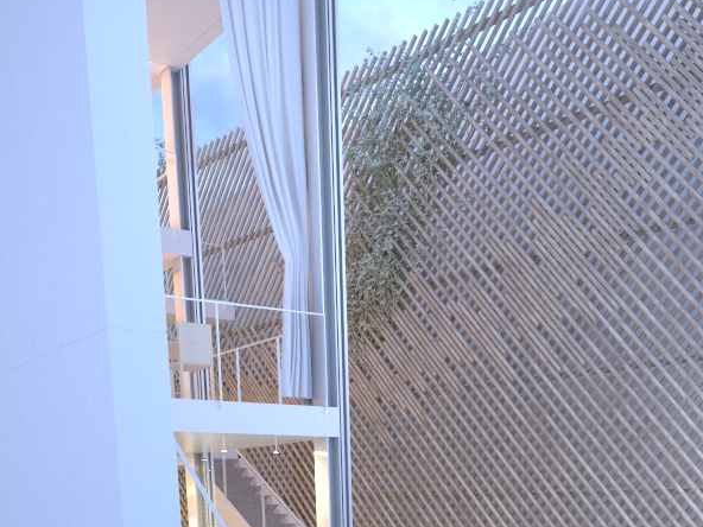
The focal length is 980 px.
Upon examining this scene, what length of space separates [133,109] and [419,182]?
15.8 ft

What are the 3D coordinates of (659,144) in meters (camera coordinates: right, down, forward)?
(1.84, -0.66, 6.64)

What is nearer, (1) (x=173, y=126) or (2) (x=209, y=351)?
(2) (x=209, y=351)

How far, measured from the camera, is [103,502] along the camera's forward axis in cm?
329

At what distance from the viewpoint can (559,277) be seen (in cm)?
698

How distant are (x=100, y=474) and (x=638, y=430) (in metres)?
4.02

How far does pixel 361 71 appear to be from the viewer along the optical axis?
895cm

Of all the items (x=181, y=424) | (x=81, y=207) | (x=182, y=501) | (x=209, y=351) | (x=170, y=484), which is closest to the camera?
(x=170, y=484)

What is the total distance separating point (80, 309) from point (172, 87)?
4.63 metres

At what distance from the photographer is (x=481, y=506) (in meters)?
7.19

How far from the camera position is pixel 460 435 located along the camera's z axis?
7468 millimetres

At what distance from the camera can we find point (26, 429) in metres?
4.01

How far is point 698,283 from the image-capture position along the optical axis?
6154mm

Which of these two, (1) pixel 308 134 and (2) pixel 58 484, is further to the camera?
(1) pixel 308 134

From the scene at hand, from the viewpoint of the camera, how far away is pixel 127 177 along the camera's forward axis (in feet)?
11.2

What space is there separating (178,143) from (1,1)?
3722 millimetres

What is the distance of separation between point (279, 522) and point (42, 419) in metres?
5.34

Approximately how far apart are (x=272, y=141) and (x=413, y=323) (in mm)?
2318

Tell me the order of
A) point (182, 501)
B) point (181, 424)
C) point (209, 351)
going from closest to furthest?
point (181, 424), point (209, 351), point (182, 501)

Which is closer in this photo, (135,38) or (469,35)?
(135,38)

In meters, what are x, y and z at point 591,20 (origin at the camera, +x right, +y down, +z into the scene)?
(1.50, -1.37, 7.21)

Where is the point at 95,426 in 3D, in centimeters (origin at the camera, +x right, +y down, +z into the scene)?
(-84, 50, 336)

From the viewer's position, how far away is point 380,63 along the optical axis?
8783 mm
